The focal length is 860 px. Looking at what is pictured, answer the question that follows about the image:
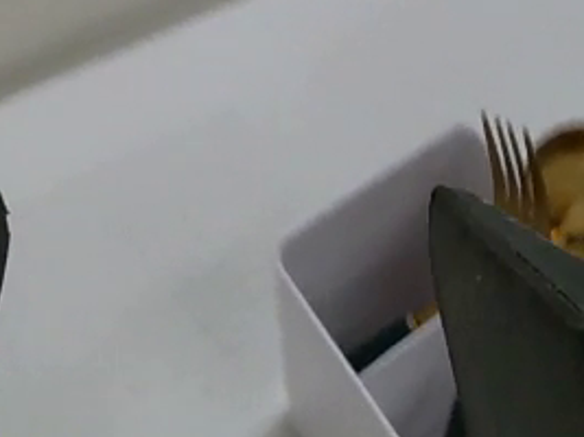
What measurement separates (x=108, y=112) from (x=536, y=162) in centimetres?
28.2

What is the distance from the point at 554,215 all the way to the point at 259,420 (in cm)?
17.0

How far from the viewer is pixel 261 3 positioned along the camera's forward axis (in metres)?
0.56

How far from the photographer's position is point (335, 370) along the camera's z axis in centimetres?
29.8

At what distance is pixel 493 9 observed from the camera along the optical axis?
0.56 metres

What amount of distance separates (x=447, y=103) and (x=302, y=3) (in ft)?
0.41

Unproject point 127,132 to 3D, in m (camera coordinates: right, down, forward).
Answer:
(-0.096, -0.051, 0.495)

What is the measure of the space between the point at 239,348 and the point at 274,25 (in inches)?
9.00

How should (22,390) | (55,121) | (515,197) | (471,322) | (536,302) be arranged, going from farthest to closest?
(55,121) > (22,390) > (515,197) > (471,322) > (536,302)

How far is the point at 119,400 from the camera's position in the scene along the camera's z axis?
402mm

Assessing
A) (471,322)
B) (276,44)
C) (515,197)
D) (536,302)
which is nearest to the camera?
(536,302)

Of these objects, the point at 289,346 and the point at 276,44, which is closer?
the point at 289,346

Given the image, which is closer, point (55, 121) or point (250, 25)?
point (55, 121)

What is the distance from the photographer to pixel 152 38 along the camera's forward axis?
1.780ft

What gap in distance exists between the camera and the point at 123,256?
44.7cm

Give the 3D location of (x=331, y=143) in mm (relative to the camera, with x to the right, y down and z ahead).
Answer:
(22, -44, 492)

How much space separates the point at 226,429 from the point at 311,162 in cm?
15.8

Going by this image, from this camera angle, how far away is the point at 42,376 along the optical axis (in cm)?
40.8

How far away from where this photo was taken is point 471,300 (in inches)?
4.91

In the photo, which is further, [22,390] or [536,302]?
[22,390]

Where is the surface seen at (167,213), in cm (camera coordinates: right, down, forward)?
(-6.8, -0.4, 46.2)

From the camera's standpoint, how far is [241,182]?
47.4 centimetres

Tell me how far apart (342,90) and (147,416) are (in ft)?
0.74
